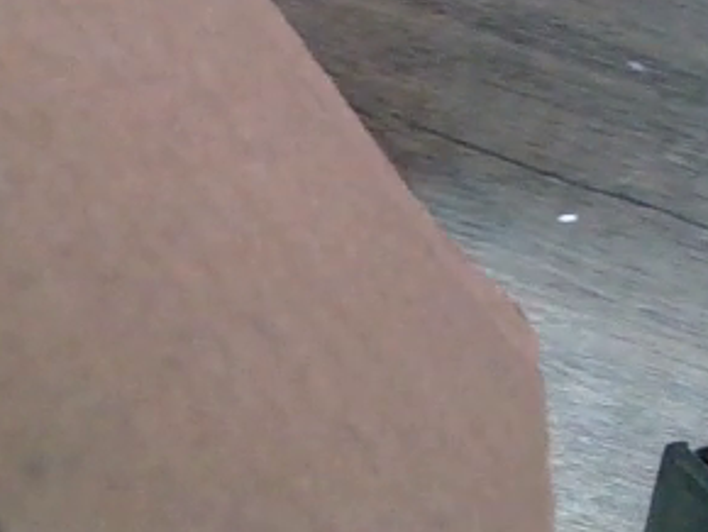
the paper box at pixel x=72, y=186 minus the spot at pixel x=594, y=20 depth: -8.2 cm
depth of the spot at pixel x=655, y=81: 16.2 cm
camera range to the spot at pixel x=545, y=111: 16.3 cm
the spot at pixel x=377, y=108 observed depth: 16.1 cm
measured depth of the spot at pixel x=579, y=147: 16.5 cm
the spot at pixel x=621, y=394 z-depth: 17.6 cm
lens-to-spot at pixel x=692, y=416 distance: 17.8 cm
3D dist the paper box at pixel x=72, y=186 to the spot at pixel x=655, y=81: 11.5 cm
